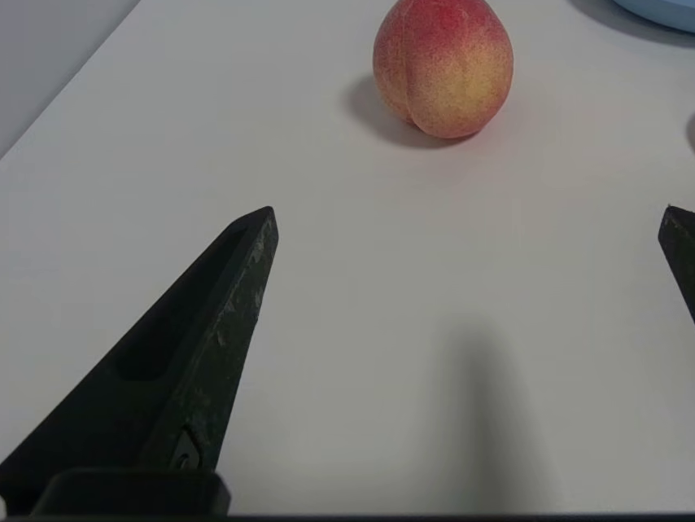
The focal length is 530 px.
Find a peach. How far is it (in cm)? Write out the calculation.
Location: (442, 63)
Opposite edges: (386, 16), (502, 103)
Size in the image = √((502 − 386)² + (103 − 16)²) = 145 px
True size ≈ 7.0 cm
Depth = focal length × true size / size in the image = 530 × 7.0 / 145 = 25.6 cm
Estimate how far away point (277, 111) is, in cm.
31.2
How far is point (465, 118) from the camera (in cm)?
25.8
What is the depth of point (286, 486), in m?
0.17
